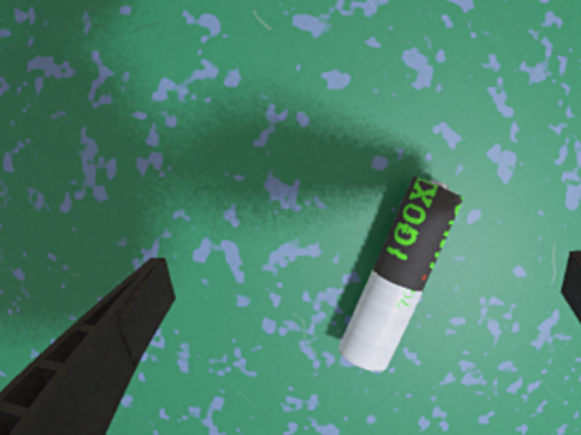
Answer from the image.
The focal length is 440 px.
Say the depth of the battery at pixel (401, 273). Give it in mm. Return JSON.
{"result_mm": 134}

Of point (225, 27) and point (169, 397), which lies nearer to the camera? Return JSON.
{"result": "point (225, 27)"}

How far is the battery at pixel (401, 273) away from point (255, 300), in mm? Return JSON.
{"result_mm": 53}

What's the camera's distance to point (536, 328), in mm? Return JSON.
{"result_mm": 156}

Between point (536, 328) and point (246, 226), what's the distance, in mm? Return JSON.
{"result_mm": 121}

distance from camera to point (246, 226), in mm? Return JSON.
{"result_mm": 151}

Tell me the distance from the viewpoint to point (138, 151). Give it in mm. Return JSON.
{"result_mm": 148}

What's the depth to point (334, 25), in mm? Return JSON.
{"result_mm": 139}

